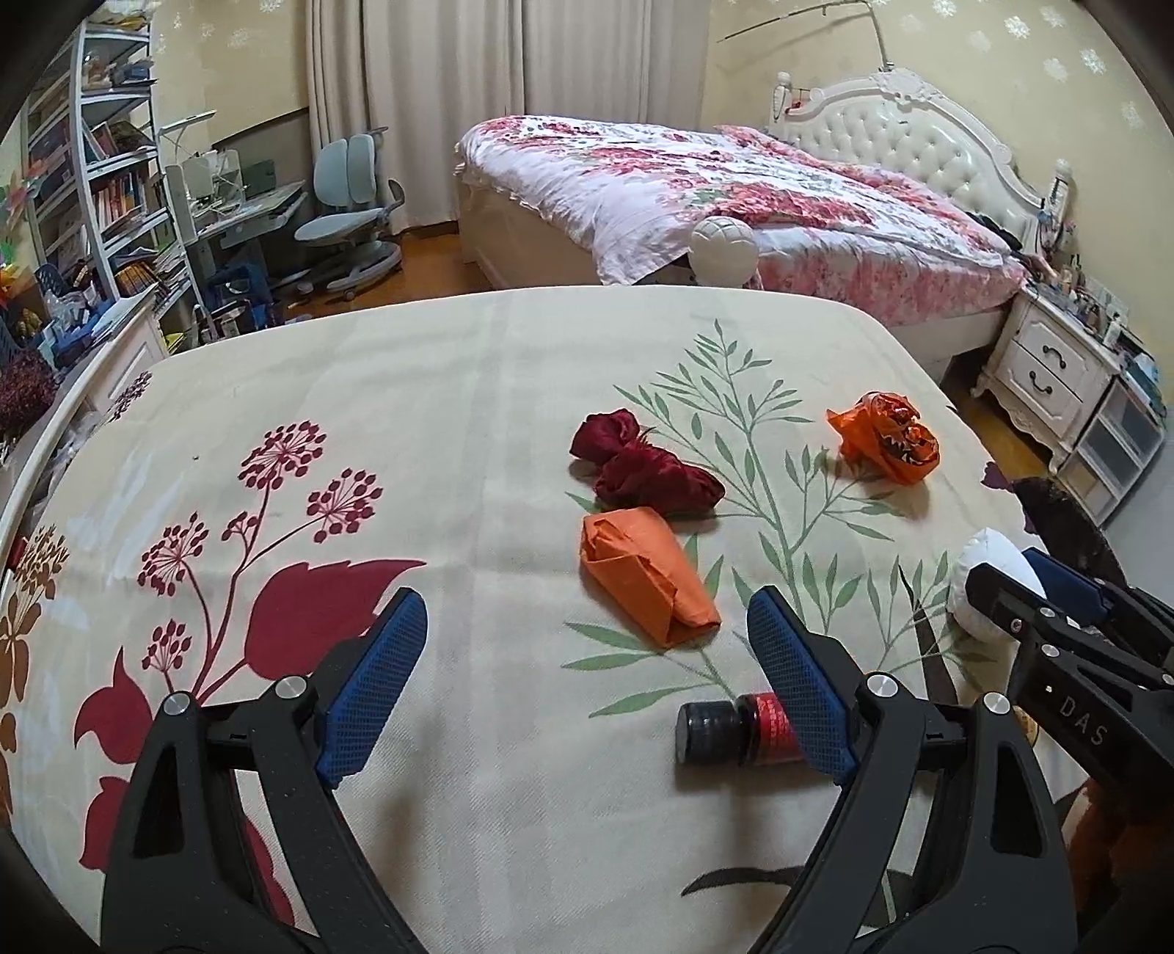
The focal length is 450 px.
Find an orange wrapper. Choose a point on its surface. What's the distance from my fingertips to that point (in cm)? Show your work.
Where the fingertips would meet: pixel (587, 592), depth ≈ 13.1 cm
Orange wrapper: pixel (633, 555), depth ≈ 14.3 cm
Ahead = object depth − fingertip depth = 14.3 − 13.1 = 1.2 cm
Right of the fingertips ≈ 1.5 cm
Down from the fingertips ≈ -0.9 cm
Straight-line distance = √(ahead² + right² + down²) = √(1.2² + 1.5² + (-0.9)²) = 2.1 cm
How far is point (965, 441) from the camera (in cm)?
22.6
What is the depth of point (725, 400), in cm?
23.5
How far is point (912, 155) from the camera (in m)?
1.370
